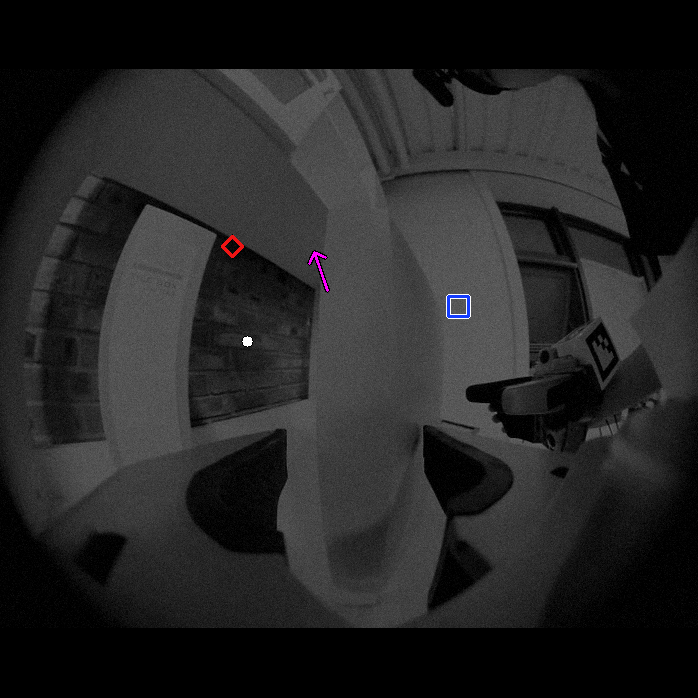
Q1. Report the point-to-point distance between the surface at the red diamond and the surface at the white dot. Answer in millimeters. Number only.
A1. 272

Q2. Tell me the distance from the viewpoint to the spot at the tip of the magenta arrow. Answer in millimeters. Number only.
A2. 385

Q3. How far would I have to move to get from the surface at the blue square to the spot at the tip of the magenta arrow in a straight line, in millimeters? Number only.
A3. 899

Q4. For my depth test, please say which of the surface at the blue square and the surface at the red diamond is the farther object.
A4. surface at the blue square

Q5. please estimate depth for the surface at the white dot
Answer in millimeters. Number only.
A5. 425

